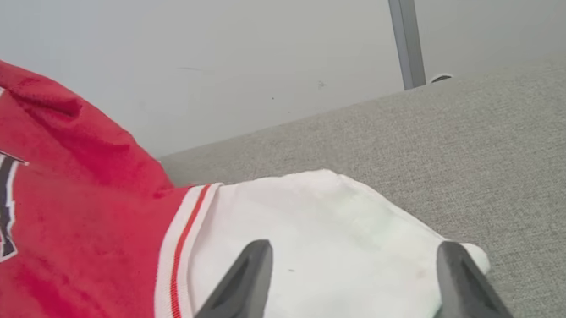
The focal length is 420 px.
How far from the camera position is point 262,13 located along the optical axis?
1.634 ft

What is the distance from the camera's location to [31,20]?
519 millimetres

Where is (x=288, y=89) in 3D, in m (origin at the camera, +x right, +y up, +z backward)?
(0.009, 0.087, -0.539)

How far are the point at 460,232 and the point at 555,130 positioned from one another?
9.8 centimetres

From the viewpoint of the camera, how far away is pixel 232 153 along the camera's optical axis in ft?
1.080

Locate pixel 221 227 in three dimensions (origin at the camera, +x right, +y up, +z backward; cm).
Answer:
(-2.9, -3.3, -20.3)

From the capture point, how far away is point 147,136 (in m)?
0.582

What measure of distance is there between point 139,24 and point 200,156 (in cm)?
24.3

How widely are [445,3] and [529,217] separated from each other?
1.441 feet

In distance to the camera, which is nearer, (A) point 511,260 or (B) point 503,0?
(A) point 511,260

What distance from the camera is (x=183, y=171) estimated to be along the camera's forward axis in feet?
1.064

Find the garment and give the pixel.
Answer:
(20, 283)

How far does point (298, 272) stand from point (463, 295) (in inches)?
4.08

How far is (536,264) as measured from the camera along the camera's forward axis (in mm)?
152

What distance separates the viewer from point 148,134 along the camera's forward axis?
58.1 cm

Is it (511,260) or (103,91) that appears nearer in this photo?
(511,260)

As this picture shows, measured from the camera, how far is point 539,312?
0.136 meters

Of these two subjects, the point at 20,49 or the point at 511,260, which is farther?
the point at 20,49
